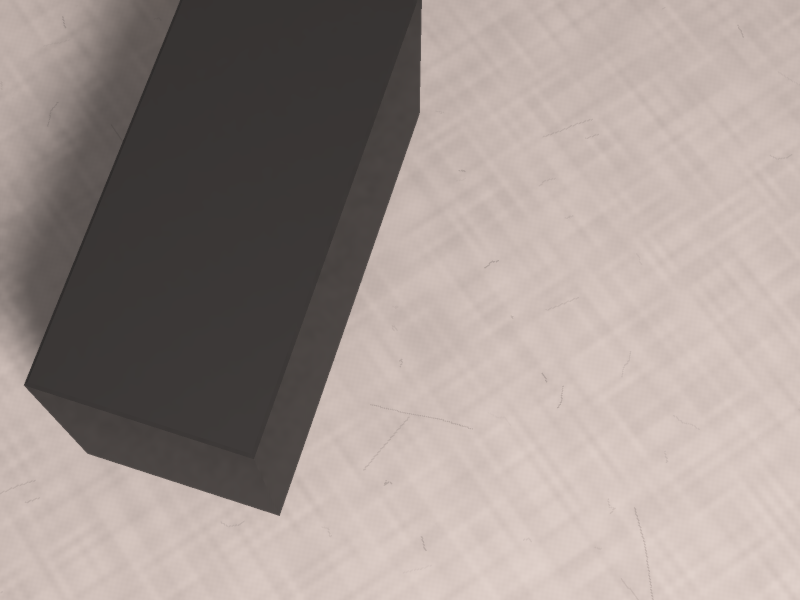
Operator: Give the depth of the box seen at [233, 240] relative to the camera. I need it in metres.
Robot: The box seen at [233, 240] sits about 0.35 m away.
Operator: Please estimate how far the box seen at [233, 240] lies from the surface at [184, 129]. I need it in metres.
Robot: approx 0.03 m
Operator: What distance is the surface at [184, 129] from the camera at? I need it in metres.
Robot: Roughly 0.36 m from the viewpoint.
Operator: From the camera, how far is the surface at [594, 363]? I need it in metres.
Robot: About 0.41 m from the camera.
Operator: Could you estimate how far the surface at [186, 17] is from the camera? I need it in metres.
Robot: The surface at [186, 17] sits about 0.36 m away.
